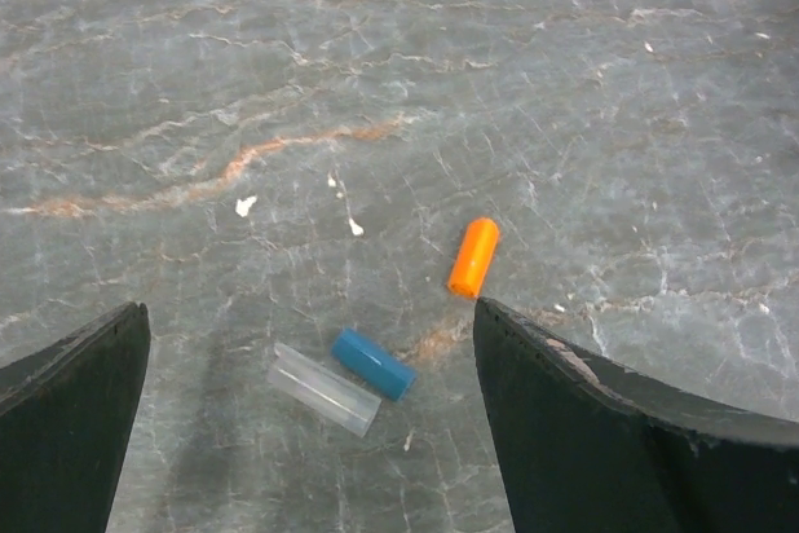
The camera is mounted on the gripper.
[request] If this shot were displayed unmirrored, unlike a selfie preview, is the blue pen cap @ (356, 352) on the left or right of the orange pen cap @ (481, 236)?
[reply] left
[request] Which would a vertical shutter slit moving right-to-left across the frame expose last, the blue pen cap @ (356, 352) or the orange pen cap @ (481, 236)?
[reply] the blue pen cap
